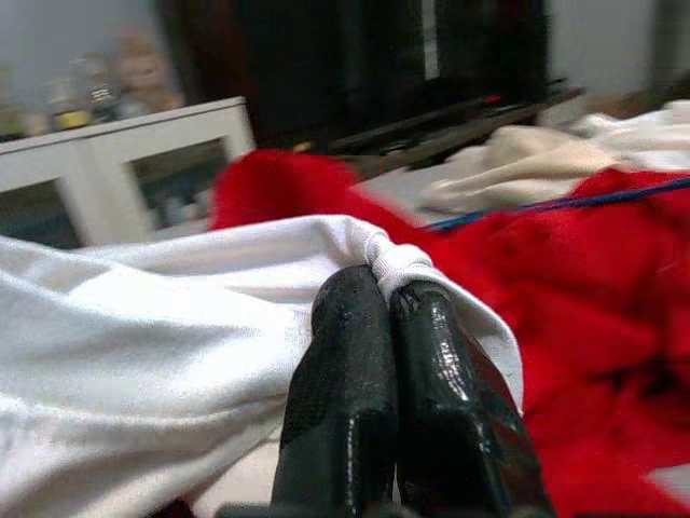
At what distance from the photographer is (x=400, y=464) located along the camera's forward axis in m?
0.062

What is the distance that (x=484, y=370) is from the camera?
0.066 meters

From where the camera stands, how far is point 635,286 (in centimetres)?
18.1

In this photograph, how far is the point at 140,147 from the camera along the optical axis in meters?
0.923

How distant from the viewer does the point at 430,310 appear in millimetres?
72

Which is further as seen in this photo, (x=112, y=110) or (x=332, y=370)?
(x=112, y=110)

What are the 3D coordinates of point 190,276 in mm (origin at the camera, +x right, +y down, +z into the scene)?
(-46, 5, 127)

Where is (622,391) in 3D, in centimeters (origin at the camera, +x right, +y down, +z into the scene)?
(10.6, 5.1, 16.8)

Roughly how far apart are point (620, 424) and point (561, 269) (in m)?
0.064

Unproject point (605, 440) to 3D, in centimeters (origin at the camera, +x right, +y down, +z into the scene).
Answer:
(9.3, 6.5, 15.8)

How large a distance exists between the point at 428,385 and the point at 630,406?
0.147 meters

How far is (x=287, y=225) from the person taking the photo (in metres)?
0.123

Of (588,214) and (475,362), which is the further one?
(588,214)

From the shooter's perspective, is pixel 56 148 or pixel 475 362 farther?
pixel 56 148

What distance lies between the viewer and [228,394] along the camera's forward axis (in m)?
0.090

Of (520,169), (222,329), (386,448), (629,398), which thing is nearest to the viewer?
(386,448)

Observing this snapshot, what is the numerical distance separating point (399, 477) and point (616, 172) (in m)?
0.246

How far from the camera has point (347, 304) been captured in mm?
72

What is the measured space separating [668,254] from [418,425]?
0.178 metres

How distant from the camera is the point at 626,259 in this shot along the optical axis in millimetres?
184

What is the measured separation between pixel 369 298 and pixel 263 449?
0.046 metres

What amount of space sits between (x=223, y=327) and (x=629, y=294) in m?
0.165

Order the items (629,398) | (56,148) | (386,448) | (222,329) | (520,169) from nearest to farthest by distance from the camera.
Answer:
1. (386,448)
2. (222,329)
3. (629,398)
4. (520,169)
5. (56,148)
